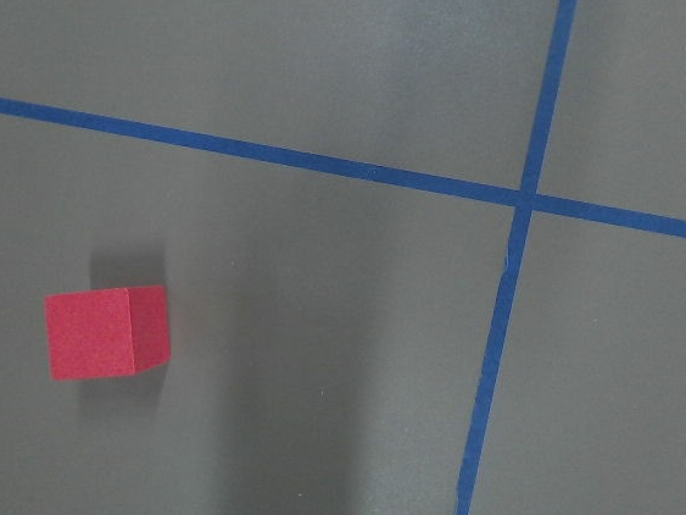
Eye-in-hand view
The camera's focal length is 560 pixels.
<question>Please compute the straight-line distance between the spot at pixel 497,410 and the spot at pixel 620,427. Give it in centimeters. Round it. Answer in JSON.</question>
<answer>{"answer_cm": 7}</answer>
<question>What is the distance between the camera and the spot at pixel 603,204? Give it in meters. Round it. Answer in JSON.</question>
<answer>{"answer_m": 0.34}</answer>
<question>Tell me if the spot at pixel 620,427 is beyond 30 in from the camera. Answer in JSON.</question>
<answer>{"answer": false}</answer>
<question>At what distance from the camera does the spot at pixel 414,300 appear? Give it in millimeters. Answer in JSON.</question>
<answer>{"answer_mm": 349}</answer>
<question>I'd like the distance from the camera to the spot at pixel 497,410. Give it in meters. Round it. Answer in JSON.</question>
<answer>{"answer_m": 0.34}</answer>
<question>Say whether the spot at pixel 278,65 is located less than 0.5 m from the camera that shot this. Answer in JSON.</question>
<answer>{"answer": true}</answer>
